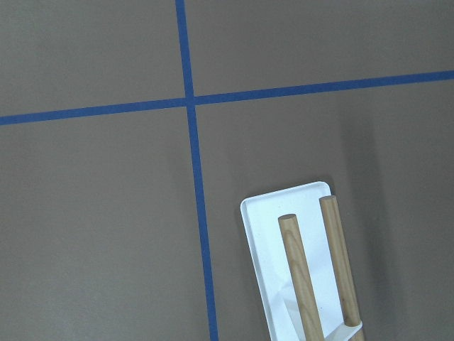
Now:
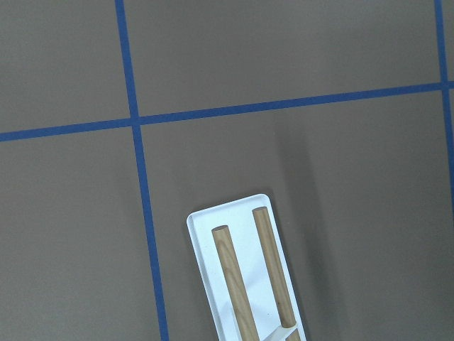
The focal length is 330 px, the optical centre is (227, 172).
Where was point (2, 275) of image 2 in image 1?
[55, 253]
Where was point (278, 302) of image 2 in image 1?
[342, 298]
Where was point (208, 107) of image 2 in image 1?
[266, 87]
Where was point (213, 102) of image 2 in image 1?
[273, 82]
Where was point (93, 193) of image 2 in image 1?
[145, 175]
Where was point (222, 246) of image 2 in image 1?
[289, 236]
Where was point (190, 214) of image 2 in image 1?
[244, 200]
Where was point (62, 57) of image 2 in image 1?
[117, 33]
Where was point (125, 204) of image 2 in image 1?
[177, 187]
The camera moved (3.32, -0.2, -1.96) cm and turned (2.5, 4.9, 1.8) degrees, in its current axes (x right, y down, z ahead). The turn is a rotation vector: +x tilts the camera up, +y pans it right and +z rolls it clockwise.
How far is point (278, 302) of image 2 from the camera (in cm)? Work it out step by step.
Same point in image 1: (342, 298)
Lens distortion: small
Without the rotation = (342, 298) rotated by (-2.5, -4.9, -1.8) degrees = (317, 308)
Parallax in x = 317 − 278 = 39 px
Pixels from centre = 317 − 227 = 90 px
Depth = (focal length × move right − pixels from centre × move ahead) ÷ parallax = (330 × 3.32 − 90 × (-1.96)) ÷ 39 = (1095.6 − (-176.4)) ÷ 39 = 1272 ÷ 39 = 32.6 cm
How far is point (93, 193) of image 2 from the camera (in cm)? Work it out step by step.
Same point in image 1: (145, 175)
Lens distortion: small
Without the rotation = (145, 175) rotated by (-2.5, -4.9, -1.8) degrees = (115, 193)
Parallax in x = 115 − 93 = 22 px
Pixels from centre = 115 − 227 = -112 px
Depth = (focal length × move right − pixels from centre × move ahead) ÷ parallax = (330 × 3.32 − (-112) × (-1.96)) ÷ 22 = (1095.6 − 219.52) ÷ 22 = 876.08 ÷ 22 = 39.8 cm
